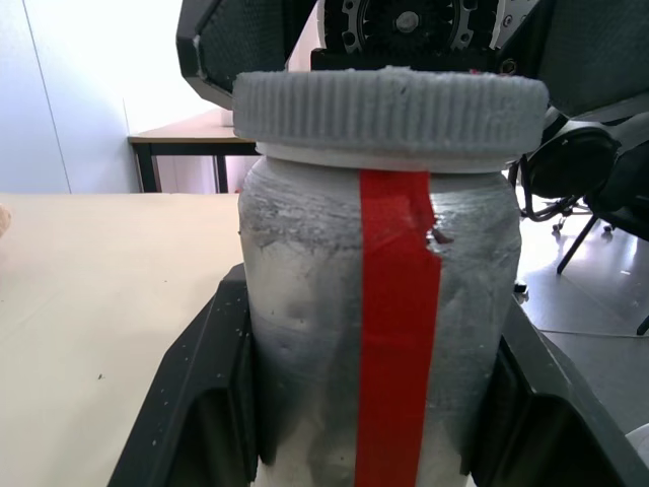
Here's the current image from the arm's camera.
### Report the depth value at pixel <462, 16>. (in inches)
Roughly 5 in.

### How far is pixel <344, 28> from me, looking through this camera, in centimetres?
Around 13 cm.

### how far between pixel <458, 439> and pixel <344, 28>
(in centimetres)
Best guess: 12 cm.

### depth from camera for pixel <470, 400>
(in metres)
It's 0.06 m away.

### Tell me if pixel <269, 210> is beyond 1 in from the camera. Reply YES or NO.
YES

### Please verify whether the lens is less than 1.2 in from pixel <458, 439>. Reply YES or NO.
NO

